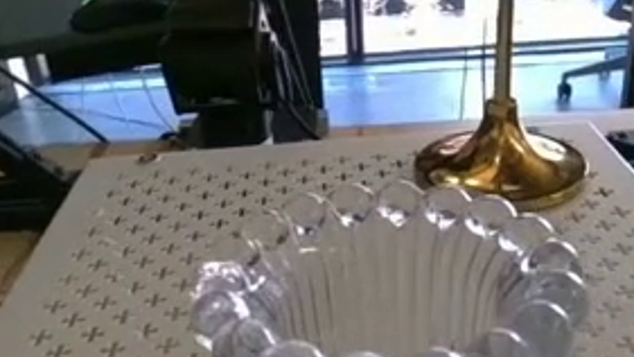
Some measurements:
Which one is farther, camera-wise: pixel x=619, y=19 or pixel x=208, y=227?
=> pixel x=619, y=19
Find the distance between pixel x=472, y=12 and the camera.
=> approx. 11.6 ft
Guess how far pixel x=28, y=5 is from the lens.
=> approx. 3.7 ft
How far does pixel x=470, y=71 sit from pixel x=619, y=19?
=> approx. 2.5 ft
